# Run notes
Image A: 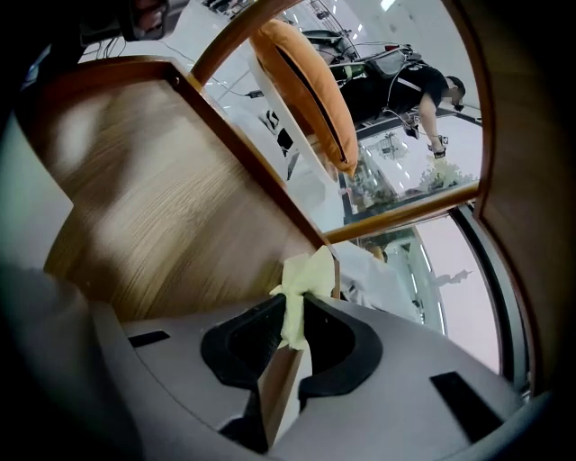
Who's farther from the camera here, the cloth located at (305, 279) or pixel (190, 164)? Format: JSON {"answer": "cloth located at (305, 279)"}
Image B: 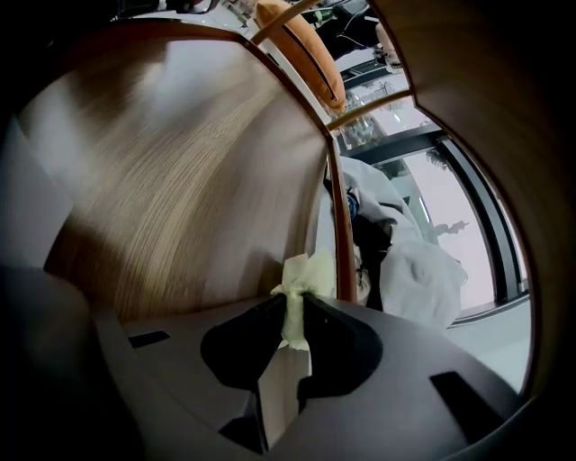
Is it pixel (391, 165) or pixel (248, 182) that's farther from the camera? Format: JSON {"answer": "pixel (391, 165)"}
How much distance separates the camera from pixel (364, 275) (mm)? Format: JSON {"answer_mm": 283}
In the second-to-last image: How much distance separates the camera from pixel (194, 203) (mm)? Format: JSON {"answer_mm": 70}
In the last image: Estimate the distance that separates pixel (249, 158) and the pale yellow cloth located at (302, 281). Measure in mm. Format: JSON {"answer_mm": 112}
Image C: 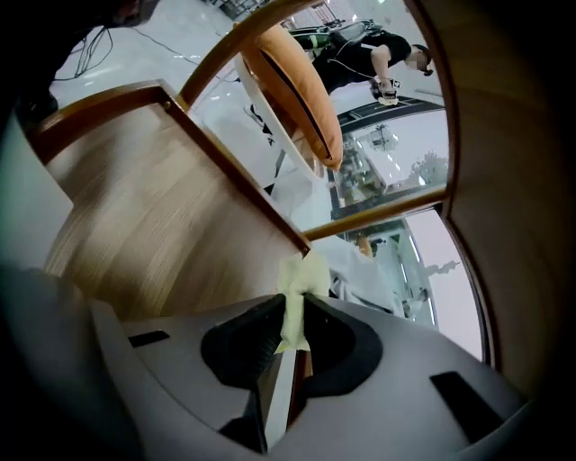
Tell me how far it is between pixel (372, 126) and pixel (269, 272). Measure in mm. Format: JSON {"answer_mm": 2240}
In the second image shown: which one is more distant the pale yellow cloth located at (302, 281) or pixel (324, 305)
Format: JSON {"answer": "pale yellow cloth located at (302, 281)"}
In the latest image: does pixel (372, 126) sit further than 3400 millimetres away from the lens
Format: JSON {"answer": false}
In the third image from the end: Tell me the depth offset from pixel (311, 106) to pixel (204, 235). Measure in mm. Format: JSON {"answer_mm": -182}
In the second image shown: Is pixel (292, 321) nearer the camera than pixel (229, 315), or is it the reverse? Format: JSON {"answer": "pixel (229, 315)"}
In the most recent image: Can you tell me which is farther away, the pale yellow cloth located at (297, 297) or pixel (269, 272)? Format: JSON {"answer": "pixel (269, 272)"}
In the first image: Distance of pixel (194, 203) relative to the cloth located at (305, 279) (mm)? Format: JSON {"answer_mm": 99}
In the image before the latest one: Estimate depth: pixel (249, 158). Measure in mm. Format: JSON {"answer_mm": 103}
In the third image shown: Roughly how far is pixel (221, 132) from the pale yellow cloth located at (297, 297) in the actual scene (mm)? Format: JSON {"answer_mm": 615}
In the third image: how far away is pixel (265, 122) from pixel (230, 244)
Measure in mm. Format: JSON {"answer_mm": 281}
